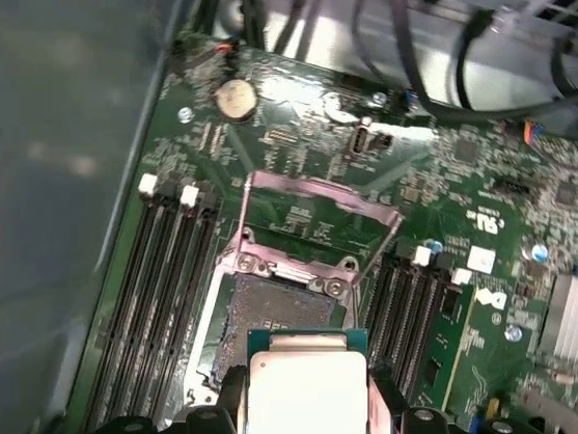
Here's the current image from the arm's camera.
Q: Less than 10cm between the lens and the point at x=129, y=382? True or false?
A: false
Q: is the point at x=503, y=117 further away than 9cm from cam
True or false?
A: true
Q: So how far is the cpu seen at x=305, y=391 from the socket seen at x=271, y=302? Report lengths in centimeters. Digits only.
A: 6.6
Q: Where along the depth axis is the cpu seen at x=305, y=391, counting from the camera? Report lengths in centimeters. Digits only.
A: 14.9
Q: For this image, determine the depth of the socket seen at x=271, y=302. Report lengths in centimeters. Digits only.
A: 20.9
